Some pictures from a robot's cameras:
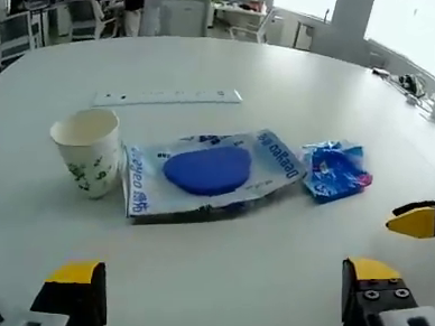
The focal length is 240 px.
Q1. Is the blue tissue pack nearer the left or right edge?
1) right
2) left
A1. 1)

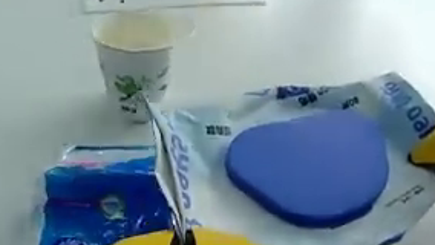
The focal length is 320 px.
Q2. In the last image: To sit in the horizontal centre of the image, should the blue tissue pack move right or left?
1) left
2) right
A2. 2)

